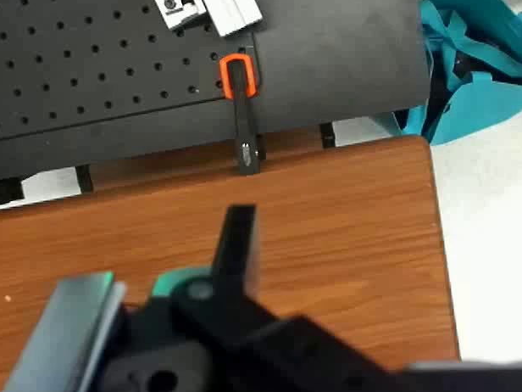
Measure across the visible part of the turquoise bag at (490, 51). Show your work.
Real size ~ 22.3 cm
Opposite edges: (474, 131), (502, 0)
Size in pixels = sqrt((502 - 474)**2 + (131 - 0)**2) = 134 px
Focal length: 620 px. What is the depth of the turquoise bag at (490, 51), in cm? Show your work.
Depth = focal length * real size / size in pixels = 620 * 22.3 / 134 = 103.2 cm
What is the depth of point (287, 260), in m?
0.576
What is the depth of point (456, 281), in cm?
138.8
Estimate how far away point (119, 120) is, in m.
0.564
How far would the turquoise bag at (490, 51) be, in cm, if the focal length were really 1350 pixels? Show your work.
Depth = focal length * real size / size in pixels = 1350 * 22.3 / 134 = 224.7 cm
